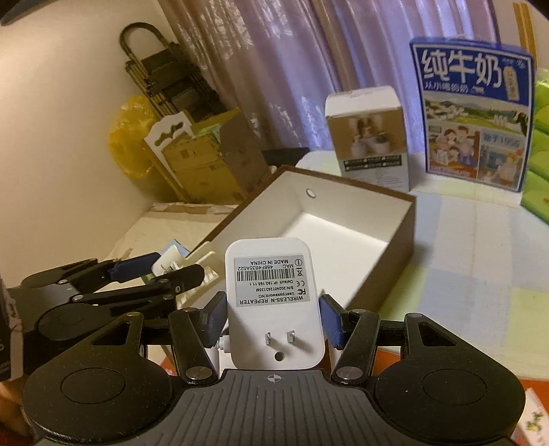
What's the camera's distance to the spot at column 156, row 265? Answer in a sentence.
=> The camera depth at the spot at column 156, row 265 is 0.225 m.
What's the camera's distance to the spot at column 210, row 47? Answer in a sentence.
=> The camera depth at the spot at column 210, row 47 is 1.332 m.
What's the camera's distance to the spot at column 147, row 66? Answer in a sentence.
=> The camera depth at the spot at column 147, row 66 is 1.255 m.
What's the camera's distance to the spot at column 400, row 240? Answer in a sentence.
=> The camera depth at the spot at column 400, row 240 is 0.290 m.
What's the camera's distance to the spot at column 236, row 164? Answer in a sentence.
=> The camera depth at the spot at column 236, row 164 is 1.134 m.
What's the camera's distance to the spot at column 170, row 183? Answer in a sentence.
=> The camera depth at the spot at column 170, row 183 is 1.314 m.
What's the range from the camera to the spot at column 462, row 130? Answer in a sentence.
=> The distance between the lens and the spot at column 462, row 130 is 0.346 m.
